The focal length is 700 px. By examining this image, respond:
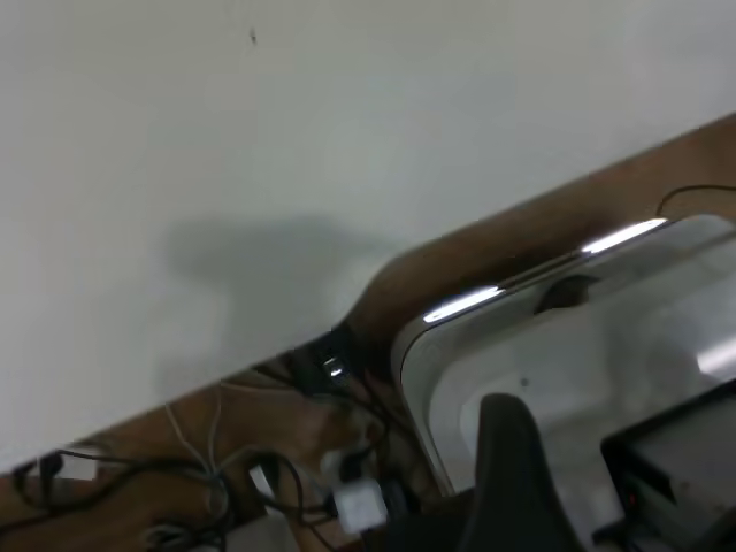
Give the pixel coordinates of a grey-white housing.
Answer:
(598, 346)

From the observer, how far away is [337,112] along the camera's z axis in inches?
14.91

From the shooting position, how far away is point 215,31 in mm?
366

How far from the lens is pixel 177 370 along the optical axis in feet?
1.26

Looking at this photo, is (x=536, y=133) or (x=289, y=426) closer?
(x=536, y=133)

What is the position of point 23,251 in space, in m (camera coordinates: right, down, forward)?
(-0.181, -0.017, 0.365)

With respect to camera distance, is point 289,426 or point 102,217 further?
point 289,426

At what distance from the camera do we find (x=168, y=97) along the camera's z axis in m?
0.37

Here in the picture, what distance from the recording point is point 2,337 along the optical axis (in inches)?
14.51

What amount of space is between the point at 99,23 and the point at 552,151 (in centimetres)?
24.8

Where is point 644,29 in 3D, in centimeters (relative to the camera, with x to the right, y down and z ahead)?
(14.9, -14.2, 39.6)

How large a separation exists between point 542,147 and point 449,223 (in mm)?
67

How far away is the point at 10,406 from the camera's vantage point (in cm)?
37.3

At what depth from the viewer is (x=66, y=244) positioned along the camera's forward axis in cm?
36.8

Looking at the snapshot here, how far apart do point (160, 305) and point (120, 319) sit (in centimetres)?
2.2

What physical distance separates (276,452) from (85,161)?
646mm

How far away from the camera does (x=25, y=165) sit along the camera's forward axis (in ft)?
1.18
